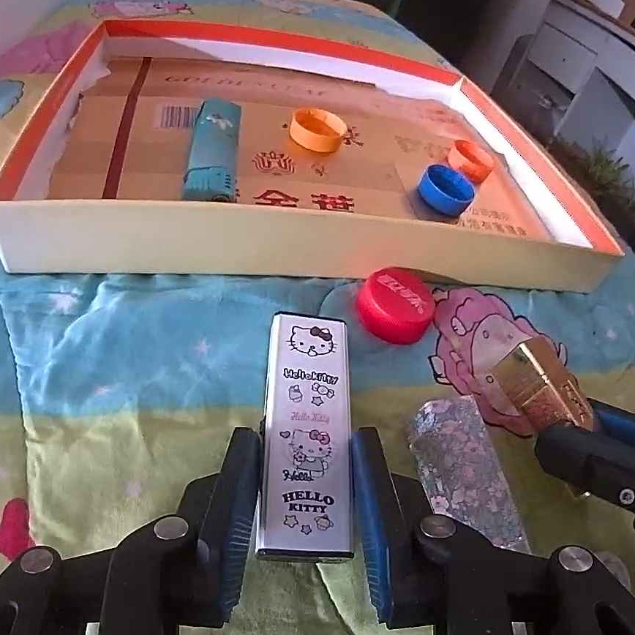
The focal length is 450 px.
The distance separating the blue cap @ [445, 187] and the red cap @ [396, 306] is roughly 0.11m.
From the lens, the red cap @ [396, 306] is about 0.16m away.
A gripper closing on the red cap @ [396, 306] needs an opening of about 0.03m.
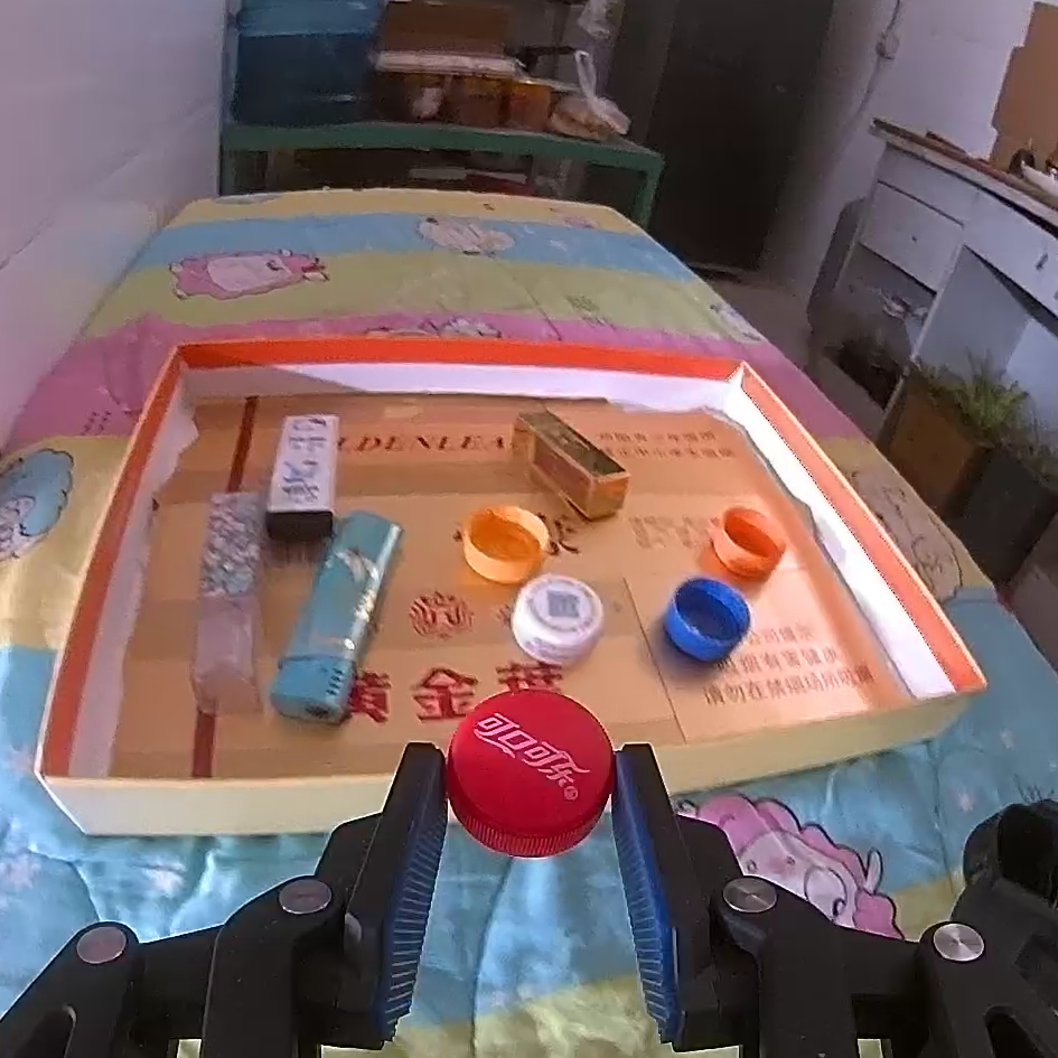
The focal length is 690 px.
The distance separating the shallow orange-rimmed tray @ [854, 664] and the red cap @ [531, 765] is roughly 0.19m.
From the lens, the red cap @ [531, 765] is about 0.12m away.
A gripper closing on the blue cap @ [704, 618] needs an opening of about 0.03m.
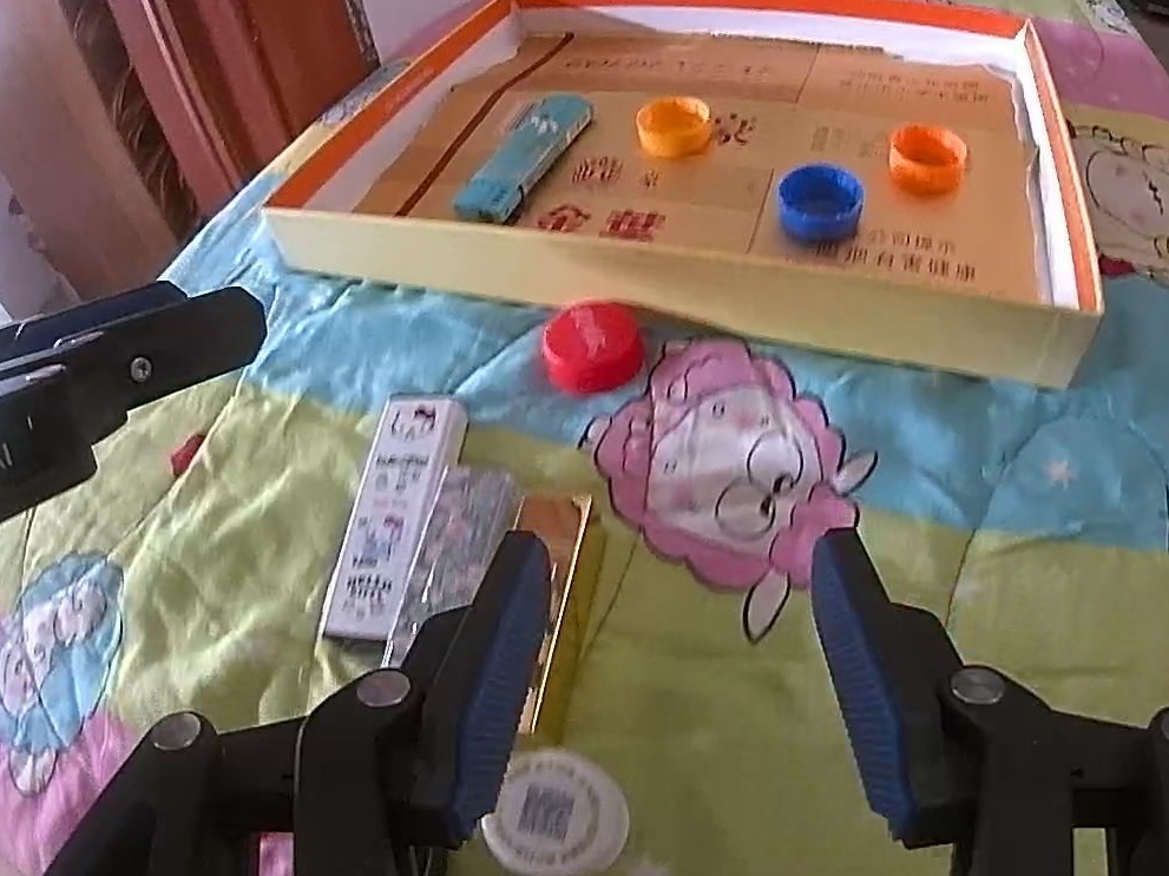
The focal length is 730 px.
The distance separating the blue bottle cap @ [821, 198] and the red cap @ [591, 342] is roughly 0.11m.
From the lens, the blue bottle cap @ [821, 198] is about 0.26m away.
